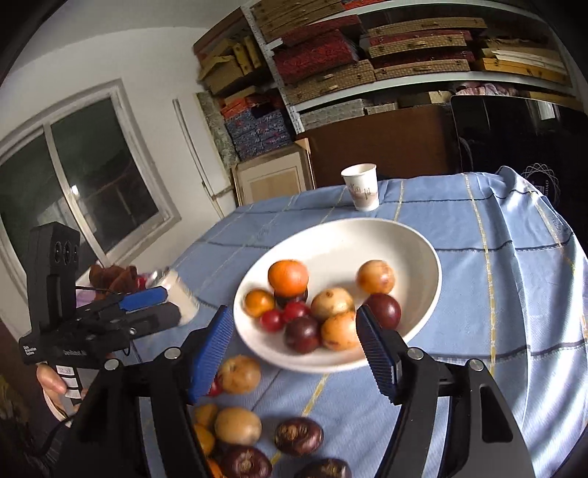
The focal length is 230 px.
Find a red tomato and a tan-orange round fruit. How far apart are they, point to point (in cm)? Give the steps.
Red tomato: pixel (270, 321), depth: about 24.3 cm
Tan-orange round fruit: pixel (286, 276), depth: about 24.0 cm
Gap in the image plane: about 5.4 cm
Depth gap = 24.3 - 24.0 = 0.3 cm
Distance = sqrt(gap in the image plane^2 + depth gap^2) = sqrt(5.4^2 + 0.3^2) = 5.4 cm
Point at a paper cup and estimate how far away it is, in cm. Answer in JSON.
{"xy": [360, 178], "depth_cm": 40.1}
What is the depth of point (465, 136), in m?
0.732
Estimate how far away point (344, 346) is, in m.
0.185
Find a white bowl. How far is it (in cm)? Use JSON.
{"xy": [333, 249], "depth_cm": 35.2}
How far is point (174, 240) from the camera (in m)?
1.341
